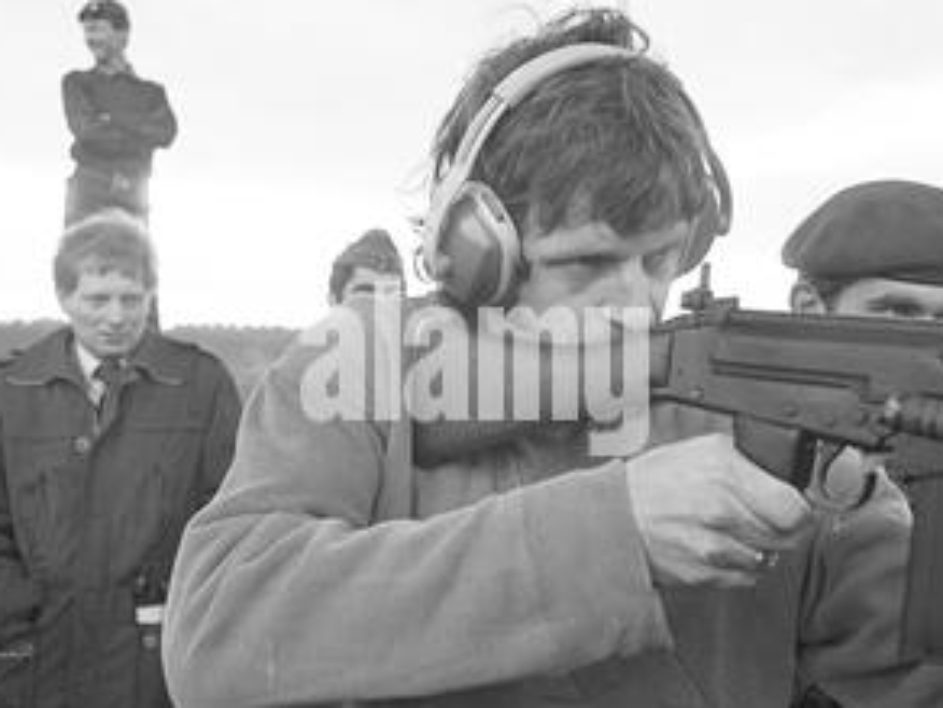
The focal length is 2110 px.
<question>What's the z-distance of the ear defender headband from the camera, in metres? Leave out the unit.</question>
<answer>1.31</answer>
